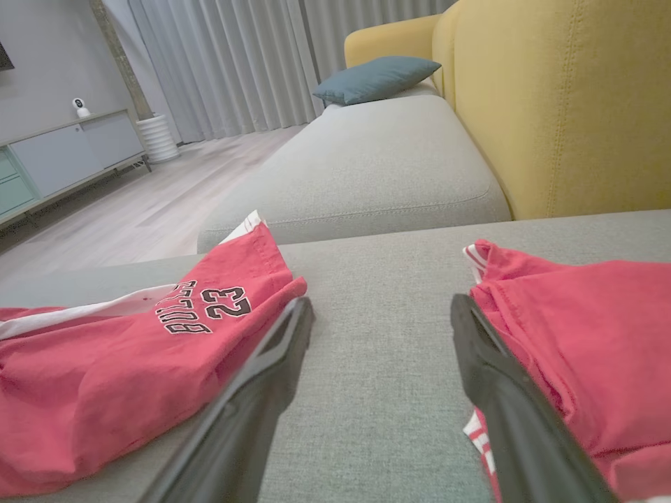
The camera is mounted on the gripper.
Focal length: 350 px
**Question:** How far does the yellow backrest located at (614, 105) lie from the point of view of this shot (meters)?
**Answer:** 0.364 meters.

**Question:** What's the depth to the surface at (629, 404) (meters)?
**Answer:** 0.115 meters.

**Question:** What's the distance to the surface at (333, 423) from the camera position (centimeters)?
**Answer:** 18.0 centimeters.

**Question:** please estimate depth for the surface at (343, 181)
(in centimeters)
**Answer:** 62.0 centimeters.

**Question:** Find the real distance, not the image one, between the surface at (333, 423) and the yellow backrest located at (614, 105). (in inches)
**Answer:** 17.7 inches.

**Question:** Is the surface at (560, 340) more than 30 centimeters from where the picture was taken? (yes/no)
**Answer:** No.

